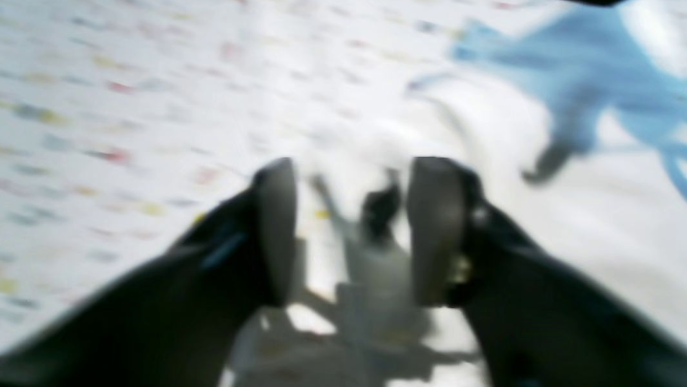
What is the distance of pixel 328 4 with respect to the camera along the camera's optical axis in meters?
0.286

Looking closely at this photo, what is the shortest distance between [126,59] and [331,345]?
0.263m

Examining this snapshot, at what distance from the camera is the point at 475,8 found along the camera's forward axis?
0.274 metres

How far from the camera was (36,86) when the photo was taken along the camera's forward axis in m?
0.279

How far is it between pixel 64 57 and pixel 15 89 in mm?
43

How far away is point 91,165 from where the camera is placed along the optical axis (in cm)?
25.4

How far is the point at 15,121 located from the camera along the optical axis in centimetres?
26.9

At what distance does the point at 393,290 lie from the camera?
203mm

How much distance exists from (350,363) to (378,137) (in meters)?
0.145

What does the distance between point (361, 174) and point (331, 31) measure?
0.125m

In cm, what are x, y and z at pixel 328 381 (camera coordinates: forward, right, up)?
(19.3, -0.8, -10.5)

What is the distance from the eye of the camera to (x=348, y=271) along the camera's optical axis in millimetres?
209

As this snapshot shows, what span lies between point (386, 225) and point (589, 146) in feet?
0.491

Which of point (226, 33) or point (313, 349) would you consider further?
point (226, 33)

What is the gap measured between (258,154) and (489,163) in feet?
0.515

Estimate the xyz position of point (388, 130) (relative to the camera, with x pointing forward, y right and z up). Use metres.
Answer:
(0.246, 0.032, 0.044)

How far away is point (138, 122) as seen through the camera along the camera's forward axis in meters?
0.264

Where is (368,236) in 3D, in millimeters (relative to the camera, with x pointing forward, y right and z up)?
(213, 15, -26)

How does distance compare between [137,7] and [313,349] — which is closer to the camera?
[313,349]

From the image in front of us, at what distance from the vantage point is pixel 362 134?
24.7 centimetres
